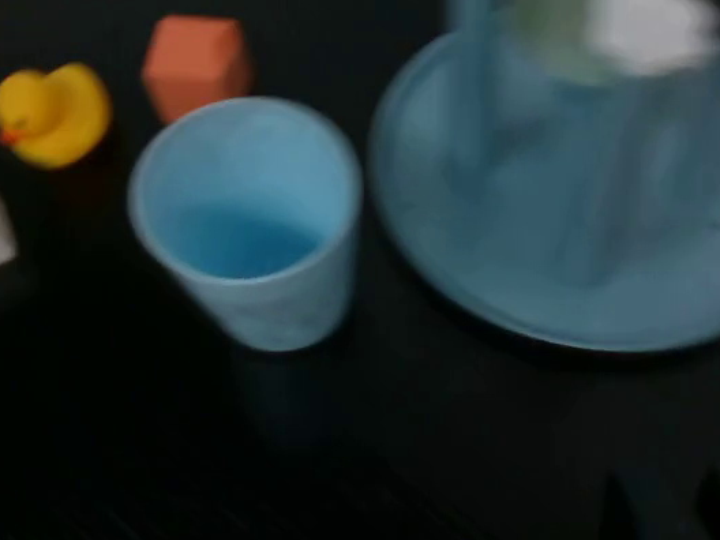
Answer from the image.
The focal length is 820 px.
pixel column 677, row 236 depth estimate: 370 millimeters
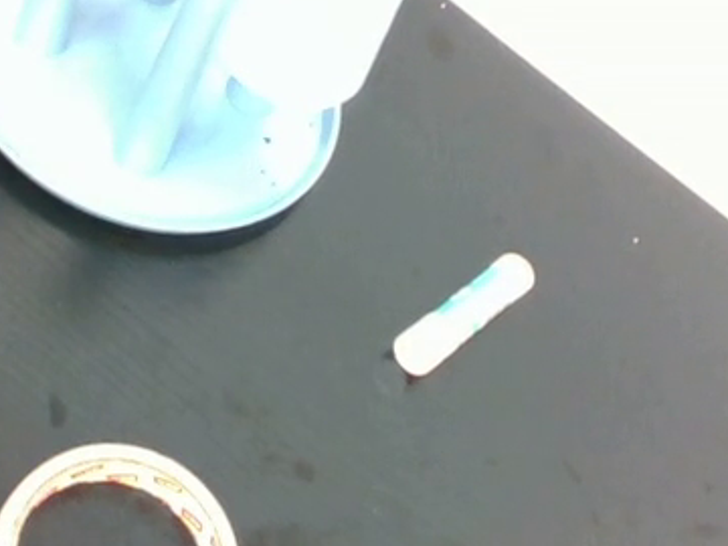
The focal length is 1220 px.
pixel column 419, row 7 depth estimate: 683 millimeters
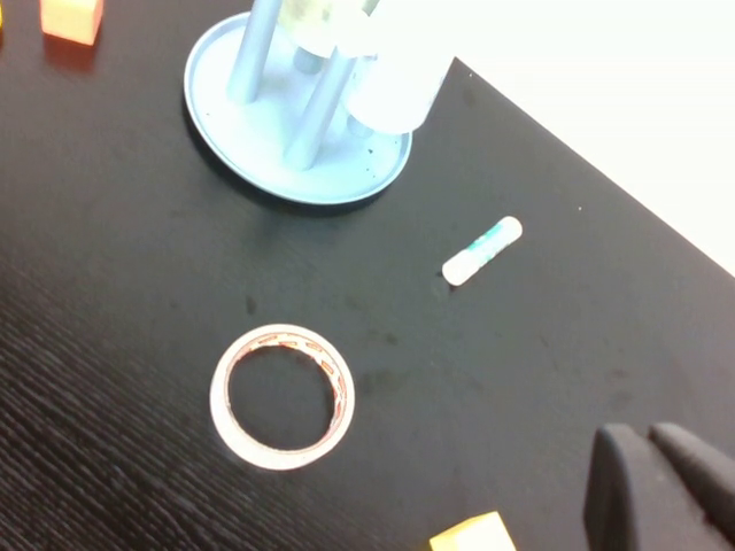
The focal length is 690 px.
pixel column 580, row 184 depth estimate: 664 millimeters
